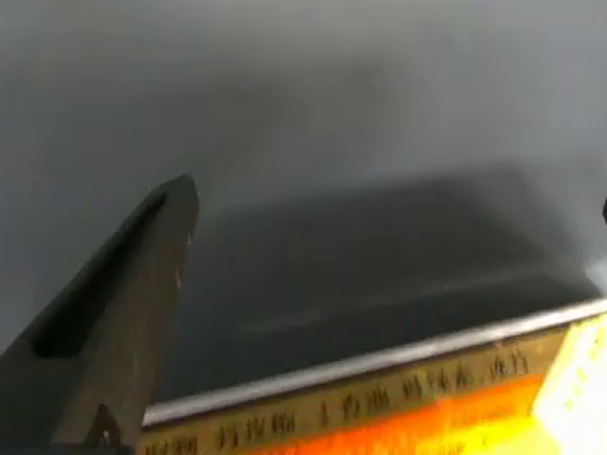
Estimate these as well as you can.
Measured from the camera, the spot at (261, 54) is 0.200 meters away.
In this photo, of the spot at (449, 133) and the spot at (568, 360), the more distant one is the spot at (449, 133).
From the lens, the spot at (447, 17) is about 0.207 meters away.
